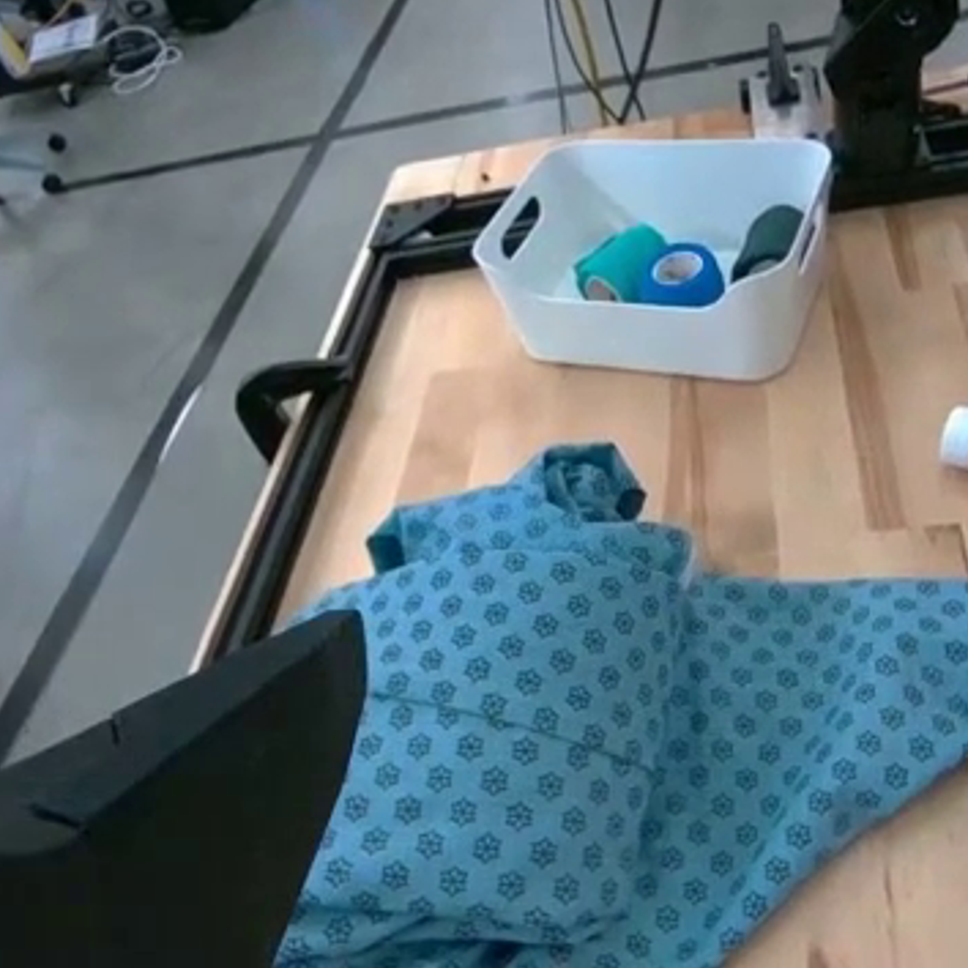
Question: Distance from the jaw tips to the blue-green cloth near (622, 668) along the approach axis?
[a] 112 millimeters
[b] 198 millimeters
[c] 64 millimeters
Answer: [b]

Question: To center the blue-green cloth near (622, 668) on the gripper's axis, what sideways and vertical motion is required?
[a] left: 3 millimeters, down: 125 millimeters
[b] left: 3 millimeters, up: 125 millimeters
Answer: [a]

